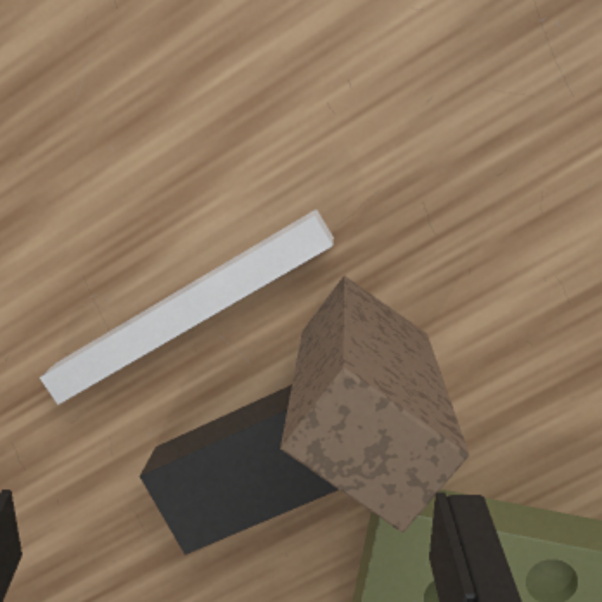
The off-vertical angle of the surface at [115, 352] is 90 deg.
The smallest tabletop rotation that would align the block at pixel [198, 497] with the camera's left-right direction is 27 deg.
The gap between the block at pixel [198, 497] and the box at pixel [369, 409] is 1.0 centimetres.
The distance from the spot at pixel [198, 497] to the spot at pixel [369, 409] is 11.1 centimetres.
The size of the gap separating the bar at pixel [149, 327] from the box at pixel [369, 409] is 1.3 centimetres.
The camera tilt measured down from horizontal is 74 deg.
